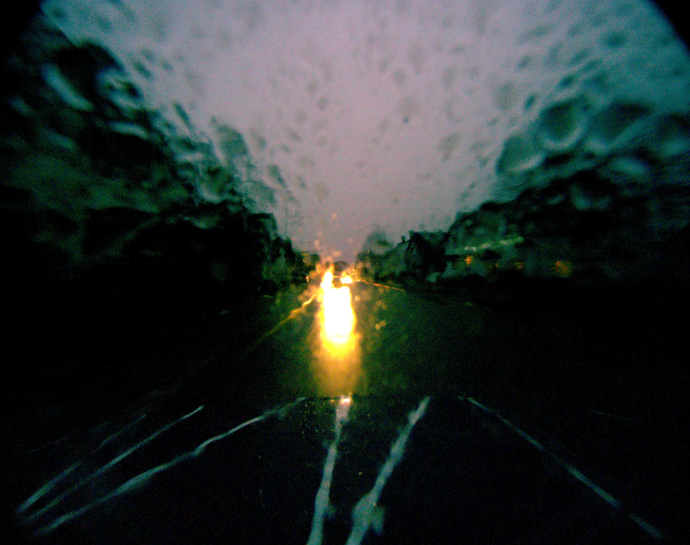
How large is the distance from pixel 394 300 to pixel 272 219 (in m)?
26.8

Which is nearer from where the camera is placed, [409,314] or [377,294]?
[409,314]

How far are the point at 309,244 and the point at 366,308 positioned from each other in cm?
4566

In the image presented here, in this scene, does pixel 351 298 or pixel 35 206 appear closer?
pixel 35 206

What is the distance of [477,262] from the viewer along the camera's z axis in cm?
2679

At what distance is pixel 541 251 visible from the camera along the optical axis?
1898cm

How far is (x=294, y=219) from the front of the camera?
19.9m

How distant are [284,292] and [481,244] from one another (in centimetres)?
2115

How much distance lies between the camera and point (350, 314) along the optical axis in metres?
8.80

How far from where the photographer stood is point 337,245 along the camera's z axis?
2375 cm

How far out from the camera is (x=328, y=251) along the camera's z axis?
2382cm

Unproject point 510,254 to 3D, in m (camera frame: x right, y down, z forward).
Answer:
(14.85, -1.91, 21.93)

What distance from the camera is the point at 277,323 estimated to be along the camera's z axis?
756 cm

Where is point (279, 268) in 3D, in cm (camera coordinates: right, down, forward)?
(-1063, -99, 3872)

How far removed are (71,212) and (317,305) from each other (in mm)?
9435

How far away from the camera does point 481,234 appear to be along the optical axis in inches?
1029

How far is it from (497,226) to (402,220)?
948cm

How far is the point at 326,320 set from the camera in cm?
848

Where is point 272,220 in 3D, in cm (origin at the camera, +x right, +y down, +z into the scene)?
(-1038, -766, 3412)

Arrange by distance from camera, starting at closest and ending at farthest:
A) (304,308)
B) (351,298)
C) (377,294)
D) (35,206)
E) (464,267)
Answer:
1. (35,206)
2. (304,308)
3. (351,298)
4. (377,294)
5. (464,267)

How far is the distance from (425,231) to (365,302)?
123 feet

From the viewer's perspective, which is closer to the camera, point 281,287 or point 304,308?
point 304,308

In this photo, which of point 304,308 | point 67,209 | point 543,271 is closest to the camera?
point 67,209
